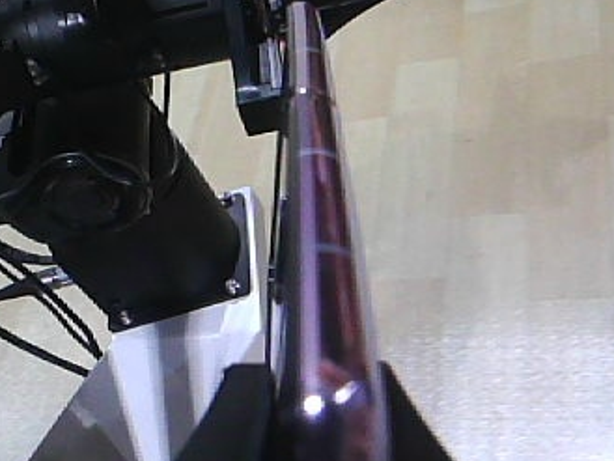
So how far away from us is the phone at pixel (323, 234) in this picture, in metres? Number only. 0.11
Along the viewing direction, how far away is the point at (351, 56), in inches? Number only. 71
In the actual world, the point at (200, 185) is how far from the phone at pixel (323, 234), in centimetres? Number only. 39
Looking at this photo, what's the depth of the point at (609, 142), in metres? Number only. 1.48
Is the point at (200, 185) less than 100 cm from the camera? yes
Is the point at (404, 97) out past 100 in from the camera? no
